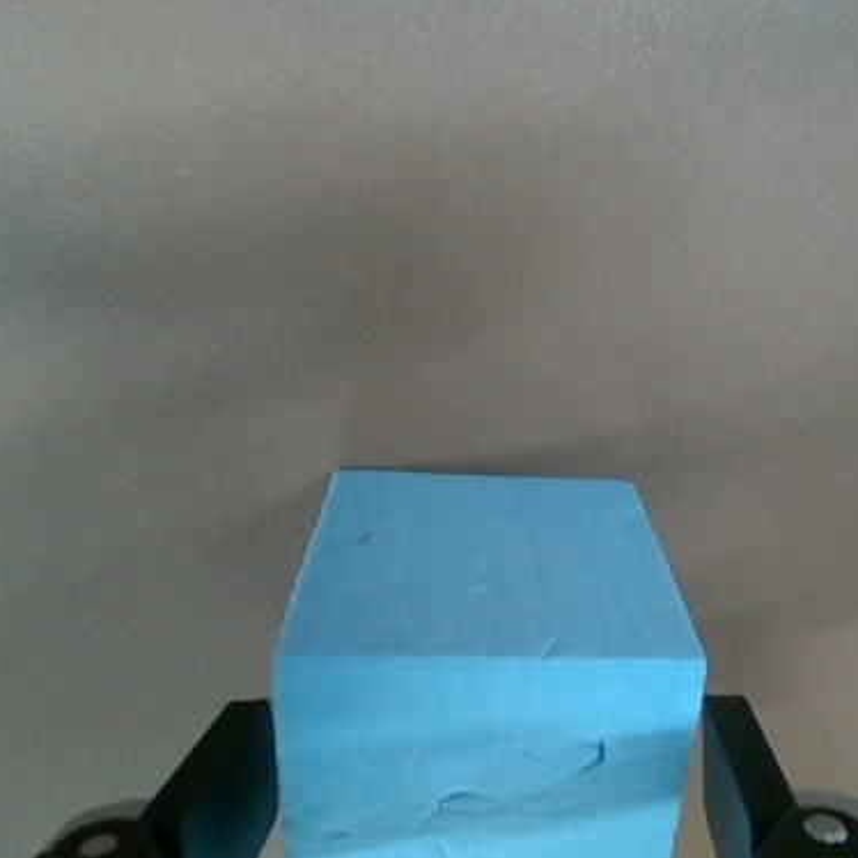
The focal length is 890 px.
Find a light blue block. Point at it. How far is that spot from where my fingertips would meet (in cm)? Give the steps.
Where the fingertips would meet: at (488, 726), depth ≈ 16.4 cm
Light blue block: at (492, 661), depth ≈ 12.3 cm
Ahead = object depth - fingertip depth = 12.3 - 16.4 = -4.1 cm
Right of the fingertips ≈ 0.3 cm
Down from the fingertips ≈ -2.4 cm
Straight-line distance = √(ahead² + right² + down²) = √((-4.1)² + 0.3² + (-2.4)²) = 4.8 cm
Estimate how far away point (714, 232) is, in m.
0.16
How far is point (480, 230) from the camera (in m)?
0.16
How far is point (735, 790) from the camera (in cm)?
12.6
